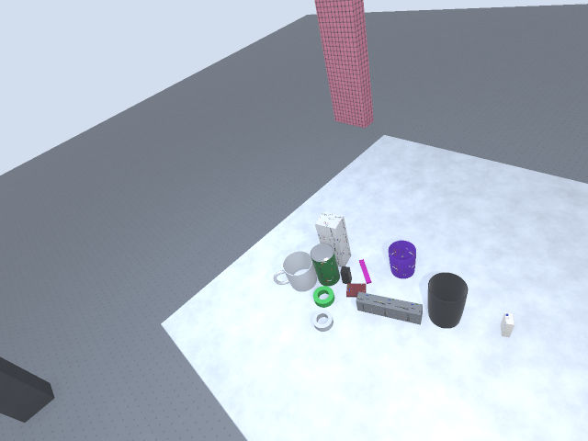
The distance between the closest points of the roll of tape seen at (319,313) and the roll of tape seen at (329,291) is 2 centimeters.
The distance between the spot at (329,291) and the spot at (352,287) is 7 centimeters.
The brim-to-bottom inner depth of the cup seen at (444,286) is 12 centimeters.
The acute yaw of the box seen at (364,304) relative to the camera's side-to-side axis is 23°.
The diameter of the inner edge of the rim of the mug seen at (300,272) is 9 centimeters.
